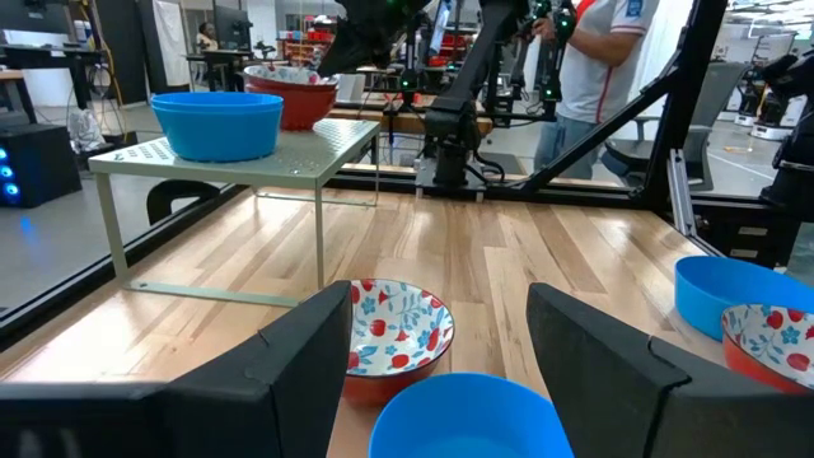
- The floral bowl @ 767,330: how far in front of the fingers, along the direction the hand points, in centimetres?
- 19.5 cm.
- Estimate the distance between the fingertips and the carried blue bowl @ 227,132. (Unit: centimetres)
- 32.4 cm.
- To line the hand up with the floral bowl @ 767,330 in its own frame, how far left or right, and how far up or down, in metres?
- Right by 0.286 m; down by 0.136 m.
